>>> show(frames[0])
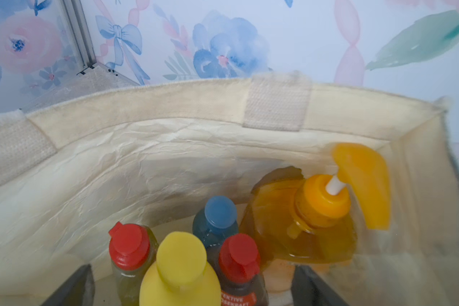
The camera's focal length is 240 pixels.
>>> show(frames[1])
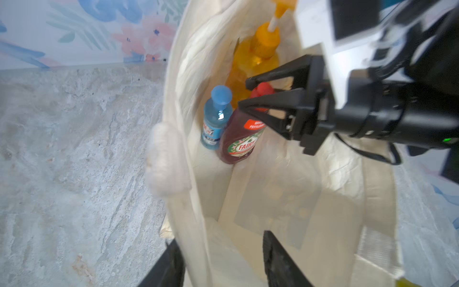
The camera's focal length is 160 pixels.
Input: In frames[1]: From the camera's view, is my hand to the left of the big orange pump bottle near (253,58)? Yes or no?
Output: Yes.
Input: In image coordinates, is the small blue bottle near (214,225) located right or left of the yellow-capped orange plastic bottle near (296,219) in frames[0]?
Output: left
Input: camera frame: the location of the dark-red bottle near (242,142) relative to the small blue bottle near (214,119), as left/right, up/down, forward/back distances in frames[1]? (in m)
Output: 0.046 right, 0.037 down, 0.004 forward
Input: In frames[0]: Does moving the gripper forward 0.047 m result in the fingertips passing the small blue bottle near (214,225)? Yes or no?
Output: No.
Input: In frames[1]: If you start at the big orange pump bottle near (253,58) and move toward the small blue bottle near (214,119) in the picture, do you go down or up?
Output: down
